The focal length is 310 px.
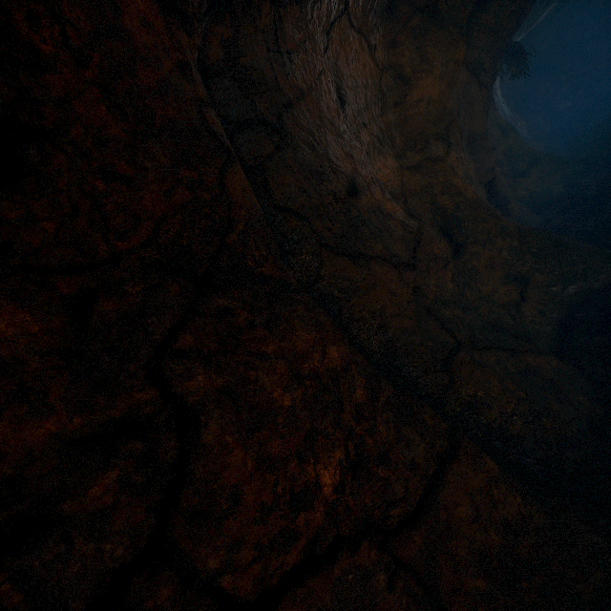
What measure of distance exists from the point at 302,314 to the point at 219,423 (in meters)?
1.00

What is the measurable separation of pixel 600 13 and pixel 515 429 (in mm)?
22562

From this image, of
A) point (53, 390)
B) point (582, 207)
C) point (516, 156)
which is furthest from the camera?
point (516, 156)

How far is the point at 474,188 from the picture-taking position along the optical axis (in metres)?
5.77

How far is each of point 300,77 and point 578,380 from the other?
3.96 metres

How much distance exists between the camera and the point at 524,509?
6.87 feet

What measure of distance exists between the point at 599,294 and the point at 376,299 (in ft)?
12.1

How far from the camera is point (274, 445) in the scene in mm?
1625

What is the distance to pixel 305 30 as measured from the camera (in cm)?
271

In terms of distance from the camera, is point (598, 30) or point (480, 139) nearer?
point (480, 139)

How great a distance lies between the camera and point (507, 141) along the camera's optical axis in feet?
31.1

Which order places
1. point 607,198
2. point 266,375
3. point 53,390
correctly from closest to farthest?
1. point 53,390
2. point 266,375
3. point 607,198

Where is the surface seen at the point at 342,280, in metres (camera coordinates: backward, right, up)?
(-3.02, 0.36, 0.25)

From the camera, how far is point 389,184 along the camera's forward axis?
4246 mm

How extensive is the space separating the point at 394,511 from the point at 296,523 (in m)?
0.80

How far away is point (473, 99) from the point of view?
6512mm

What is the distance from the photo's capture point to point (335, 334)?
2.50m

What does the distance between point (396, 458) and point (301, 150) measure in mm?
2710

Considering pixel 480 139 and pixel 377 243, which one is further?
pixel 480 139

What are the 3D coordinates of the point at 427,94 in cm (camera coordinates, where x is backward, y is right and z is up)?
(-475, 189, 327)

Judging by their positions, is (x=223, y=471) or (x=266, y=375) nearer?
(x=223, y=471)

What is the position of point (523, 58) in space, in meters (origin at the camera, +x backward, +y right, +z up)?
(-8.32, 5.94, 6.72)

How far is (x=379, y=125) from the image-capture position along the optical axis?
13.8ft
